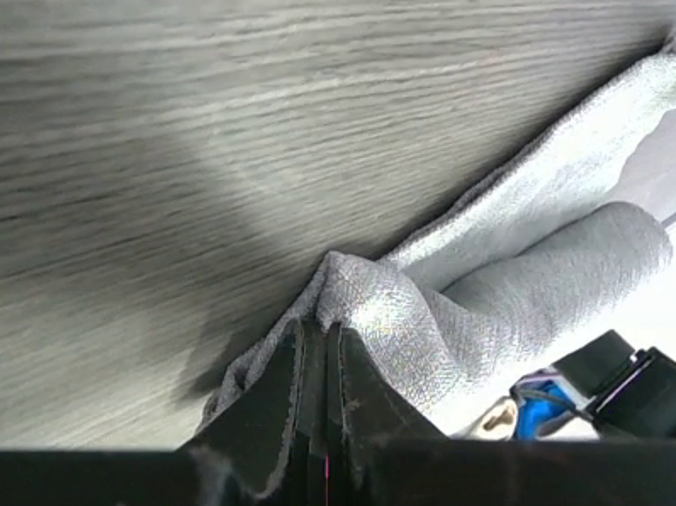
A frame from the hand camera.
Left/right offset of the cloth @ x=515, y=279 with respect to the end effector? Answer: 2.4in to the right, roughly.
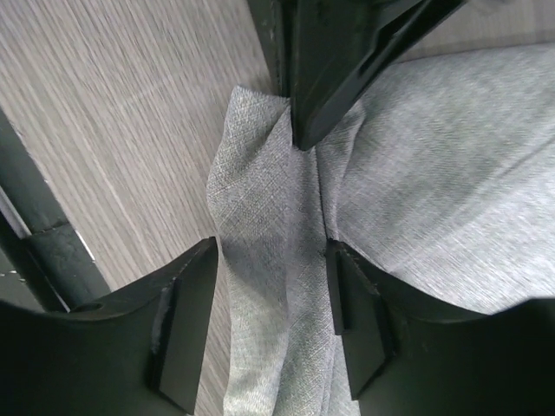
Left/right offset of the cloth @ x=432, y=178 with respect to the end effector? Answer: 2.9in to the right, roughly.
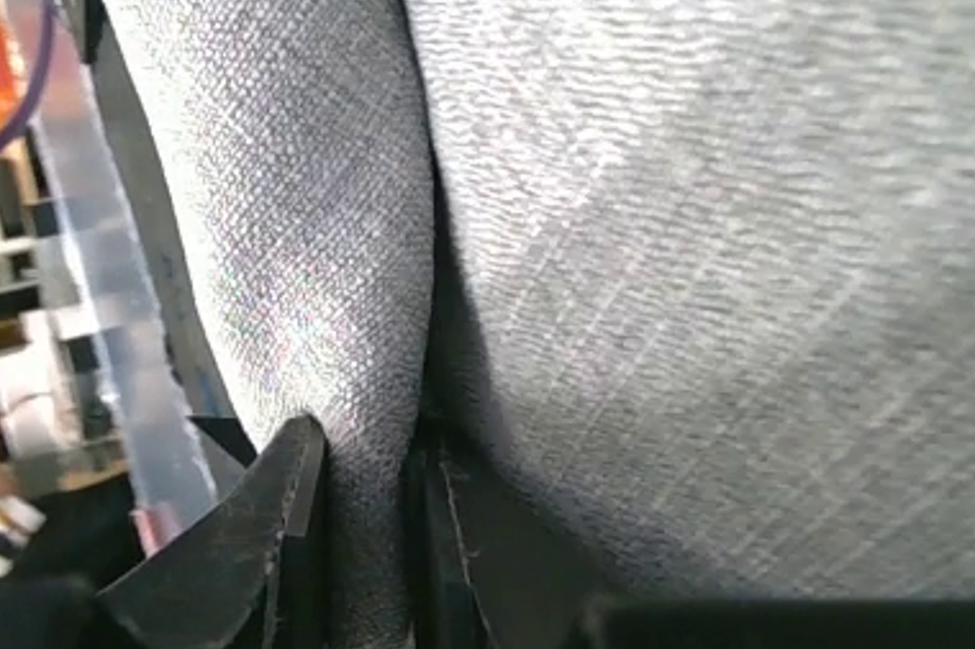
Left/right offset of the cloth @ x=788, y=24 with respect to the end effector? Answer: 1.2in to the right, roughly.
